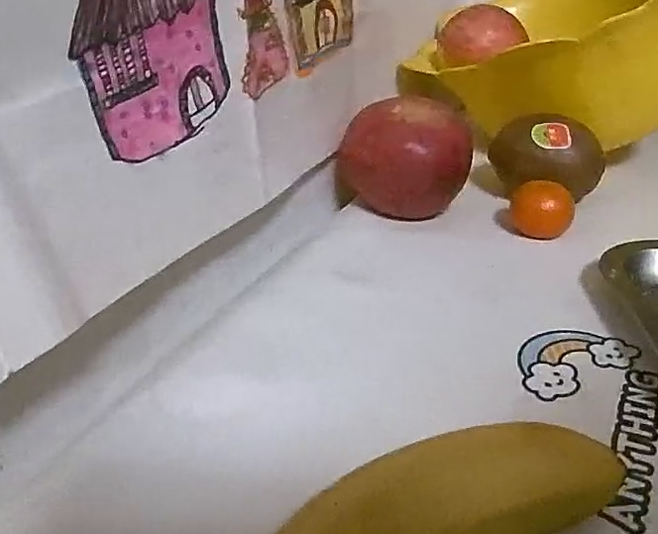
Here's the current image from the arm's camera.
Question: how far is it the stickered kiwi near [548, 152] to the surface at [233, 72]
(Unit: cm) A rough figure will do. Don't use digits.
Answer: eighteen centimetres

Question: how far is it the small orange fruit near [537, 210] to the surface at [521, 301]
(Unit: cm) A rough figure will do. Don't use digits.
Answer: seven centimetres

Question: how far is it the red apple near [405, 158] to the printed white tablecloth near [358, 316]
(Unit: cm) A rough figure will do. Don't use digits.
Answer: eleven centimetres

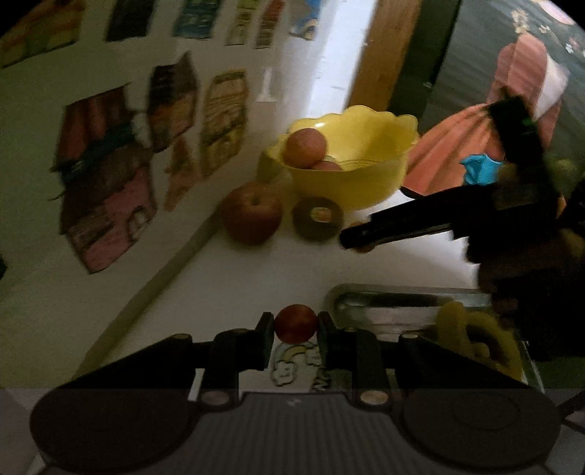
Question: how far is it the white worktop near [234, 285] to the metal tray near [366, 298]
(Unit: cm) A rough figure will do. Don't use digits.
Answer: fourteen centimetres

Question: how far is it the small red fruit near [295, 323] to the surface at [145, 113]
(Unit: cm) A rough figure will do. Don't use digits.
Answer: sixteen centimetres

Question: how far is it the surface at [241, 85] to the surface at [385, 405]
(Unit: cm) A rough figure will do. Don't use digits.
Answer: twenty-eight centimetres

